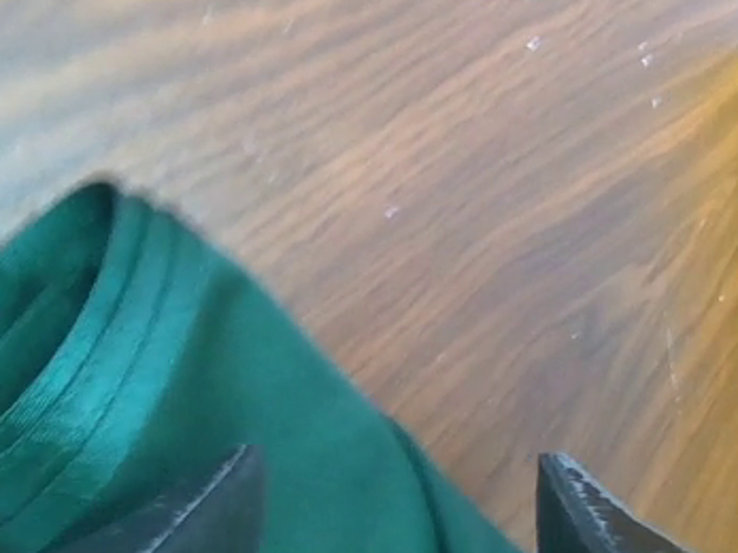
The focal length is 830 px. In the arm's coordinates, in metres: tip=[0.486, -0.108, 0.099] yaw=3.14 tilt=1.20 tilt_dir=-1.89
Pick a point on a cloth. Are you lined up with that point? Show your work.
Cloth: at (96, 366)
Spot straight below the gripper: (211, 488)
Gap right in the image ≈ -0.042 m
Gap up in the image ≈ 0.020 m
Image right, in the arm's axes = (cos(yaw), sin(yaw)) = (cos(3.14), sin(3.14)) = (-1.000, 0.002)
Image up, in the arm's axes = (-sin(yaw), cos(yaw)) = (-0.002, -1.000)
Move = gap right × image right + gap up × image up = -0.042 × (-1.000, 0.002) + 0.020 × (-0.002, -1.000) = (0.042, -0.020) m
New position = tip + move = (0.486, -0.108) + (0.042, -0.020) = (0.528, -0.128) m
Distance to move = √(0.042² + (-0.020)²) = 0.047 m
Lined up (within 0.02 m)? 0.047 ≥ 0.02, so no
